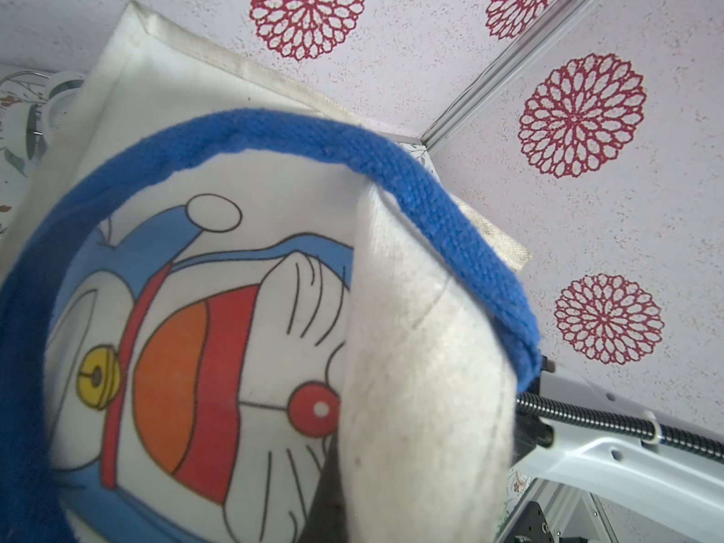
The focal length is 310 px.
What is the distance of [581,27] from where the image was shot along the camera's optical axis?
1.916ft

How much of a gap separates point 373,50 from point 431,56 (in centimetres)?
12.9

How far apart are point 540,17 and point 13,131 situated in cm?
82.1

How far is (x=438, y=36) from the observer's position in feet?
1.786

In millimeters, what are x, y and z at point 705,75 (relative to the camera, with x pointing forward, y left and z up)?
(483, -539, 288)

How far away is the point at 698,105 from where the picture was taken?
493 mm

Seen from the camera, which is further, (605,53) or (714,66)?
(605,53)

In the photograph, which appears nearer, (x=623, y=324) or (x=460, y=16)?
(x=460, y=16)

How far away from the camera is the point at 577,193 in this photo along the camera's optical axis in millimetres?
627

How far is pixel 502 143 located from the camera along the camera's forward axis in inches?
28.31

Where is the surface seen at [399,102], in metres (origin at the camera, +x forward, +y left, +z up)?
(0.662, -0.079, 0.343)

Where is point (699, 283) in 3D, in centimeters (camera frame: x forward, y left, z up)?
(51.9, -56.5, -1.9)

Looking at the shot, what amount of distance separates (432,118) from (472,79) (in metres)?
0.117

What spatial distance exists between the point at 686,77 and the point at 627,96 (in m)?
0.072

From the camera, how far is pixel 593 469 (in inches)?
7.14

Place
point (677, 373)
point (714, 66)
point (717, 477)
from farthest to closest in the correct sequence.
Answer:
point (677, 373)
point (714, 66)
point (717, 477)

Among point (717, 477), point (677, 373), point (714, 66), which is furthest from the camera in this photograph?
point (677, 373)

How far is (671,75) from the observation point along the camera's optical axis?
50.9cm

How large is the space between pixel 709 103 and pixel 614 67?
0.152 m

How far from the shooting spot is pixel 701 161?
500mm

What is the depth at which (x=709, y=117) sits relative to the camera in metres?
0.487

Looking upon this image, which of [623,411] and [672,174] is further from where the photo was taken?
[672,174]

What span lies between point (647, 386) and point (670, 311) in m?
0.141
